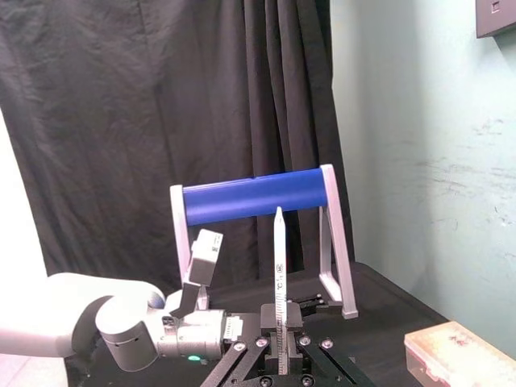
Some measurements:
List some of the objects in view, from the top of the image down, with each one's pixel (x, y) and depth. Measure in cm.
black curtain: [106, 106]; 125.4 cm
clear plastic box: [448, 354]; 39.1 cm

